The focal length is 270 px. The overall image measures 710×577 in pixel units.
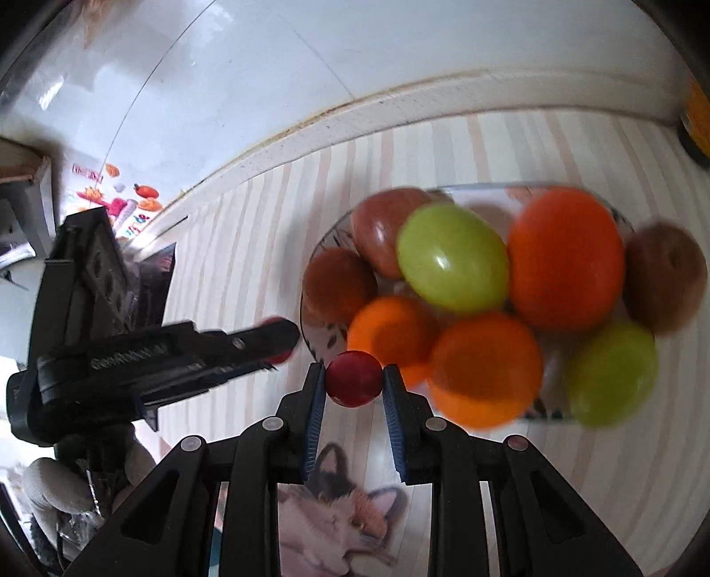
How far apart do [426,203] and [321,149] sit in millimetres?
217

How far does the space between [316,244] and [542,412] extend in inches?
9.91

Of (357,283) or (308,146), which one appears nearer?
(357,283)

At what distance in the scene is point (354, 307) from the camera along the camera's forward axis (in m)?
0.18

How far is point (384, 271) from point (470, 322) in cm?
7.1

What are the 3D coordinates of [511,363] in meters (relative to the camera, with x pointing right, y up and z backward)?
(0.073, -0.028, -0.109)

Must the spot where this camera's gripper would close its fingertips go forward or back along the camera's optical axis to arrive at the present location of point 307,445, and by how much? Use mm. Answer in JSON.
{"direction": "back", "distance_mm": 61}

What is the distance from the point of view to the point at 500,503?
48 mm

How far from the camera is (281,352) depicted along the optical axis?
0.15m

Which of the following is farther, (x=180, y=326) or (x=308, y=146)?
(x=308, y=146)

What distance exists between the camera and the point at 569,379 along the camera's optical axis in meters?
0.10

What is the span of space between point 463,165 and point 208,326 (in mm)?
377

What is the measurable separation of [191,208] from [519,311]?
0.57 meters

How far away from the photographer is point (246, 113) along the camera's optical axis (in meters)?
0.26

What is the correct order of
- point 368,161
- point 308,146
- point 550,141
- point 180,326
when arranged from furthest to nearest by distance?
point 308,146 → point 368,161 → point 550,141 → point 180,326

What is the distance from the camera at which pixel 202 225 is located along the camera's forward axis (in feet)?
1.44

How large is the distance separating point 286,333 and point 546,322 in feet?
0.47

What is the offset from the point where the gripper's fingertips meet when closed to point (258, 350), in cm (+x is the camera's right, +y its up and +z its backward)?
(-5.1, 1.0, -1.1)

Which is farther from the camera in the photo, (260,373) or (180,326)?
(260,373)

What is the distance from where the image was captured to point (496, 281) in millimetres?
117

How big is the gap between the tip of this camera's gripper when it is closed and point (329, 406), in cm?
12.0

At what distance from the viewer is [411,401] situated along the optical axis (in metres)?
0.09

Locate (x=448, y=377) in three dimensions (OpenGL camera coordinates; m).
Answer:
(0.047, -0.037, -0.125)

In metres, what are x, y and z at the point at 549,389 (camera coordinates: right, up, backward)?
(0.124, -0.055, -0.134)

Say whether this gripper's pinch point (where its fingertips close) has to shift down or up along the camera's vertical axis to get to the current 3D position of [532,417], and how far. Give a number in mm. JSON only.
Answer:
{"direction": "down", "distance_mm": 34}

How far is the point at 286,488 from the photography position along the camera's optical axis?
23.7cm

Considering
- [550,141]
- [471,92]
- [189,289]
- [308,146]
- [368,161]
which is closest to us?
[550,141]
